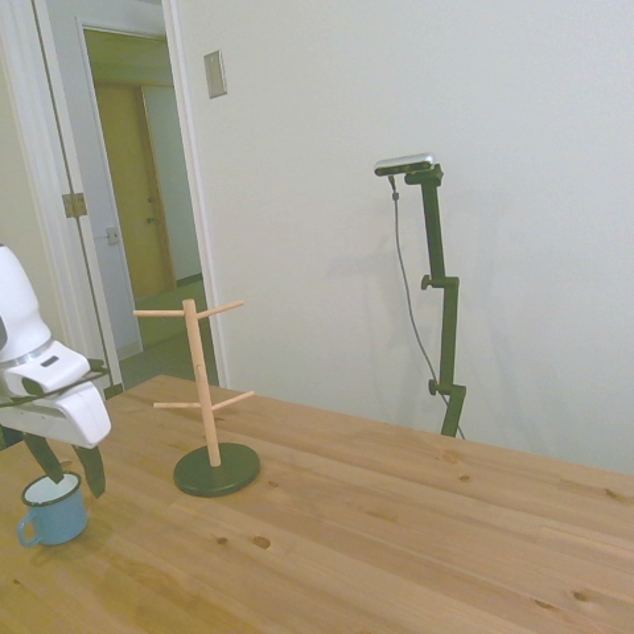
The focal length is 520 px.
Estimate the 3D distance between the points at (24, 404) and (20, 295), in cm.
15.5
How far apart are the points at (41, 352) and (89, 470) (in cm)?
16.7
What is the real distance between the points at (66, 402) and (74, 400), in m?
0.009
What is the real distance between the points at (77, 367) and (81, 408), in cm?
4.8
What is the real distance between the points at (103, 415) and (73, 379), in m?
0.059
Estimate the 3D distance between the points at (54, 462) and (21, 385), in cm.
18.3
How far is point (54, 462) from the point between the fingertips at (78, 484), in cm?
4.8
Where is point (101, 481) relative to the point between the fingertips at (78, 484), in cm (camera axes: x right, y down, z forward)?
3.9, -1.3, -3.0
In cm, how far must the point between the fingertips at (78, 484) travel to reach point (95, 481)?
5.4
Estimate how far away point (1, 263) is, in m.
0.583
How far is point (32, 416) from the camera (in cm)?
66.5
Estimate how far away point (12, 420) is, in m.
0.700
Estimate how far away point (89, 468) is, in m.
0.667
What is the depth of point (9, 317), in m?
0.590
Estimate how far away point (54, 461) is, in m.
0.736
